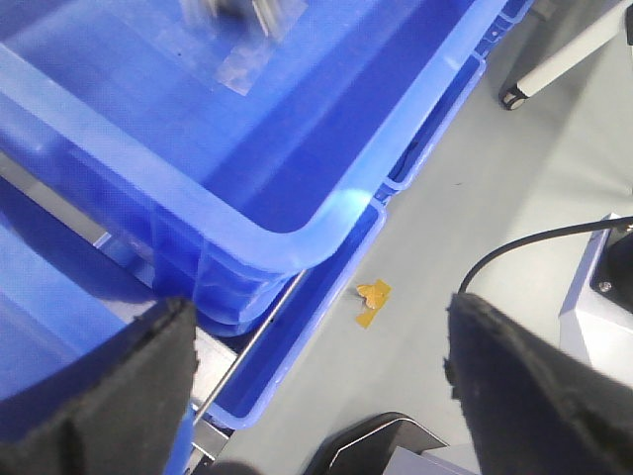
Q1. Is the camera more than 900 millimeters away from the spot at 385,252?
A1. yep

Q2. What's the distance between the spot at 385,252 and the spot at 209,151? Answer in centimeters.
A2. 105.8 centimeters

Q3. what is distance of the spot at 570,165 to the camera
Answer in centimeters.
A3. 170.1 centimeters

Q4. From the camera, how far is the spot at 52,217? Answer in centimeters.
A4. 32.4 centimeters

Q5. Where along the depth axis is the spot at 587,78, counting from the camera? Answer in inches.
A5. 76.0 inches

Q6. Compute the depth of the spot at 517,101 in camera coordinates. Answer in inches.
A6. 69.8 inches

